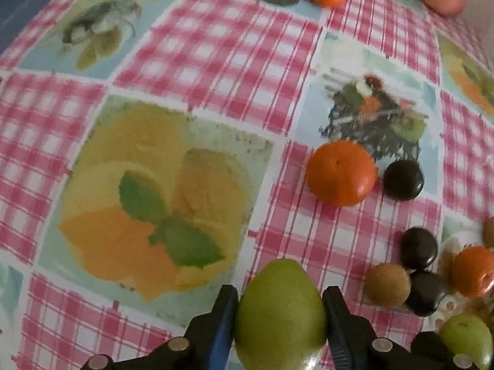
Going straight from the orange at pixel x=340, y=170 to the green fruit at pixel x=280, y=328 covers 8.0cm.
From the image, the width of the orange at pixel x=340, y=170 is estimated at 3.5cm.
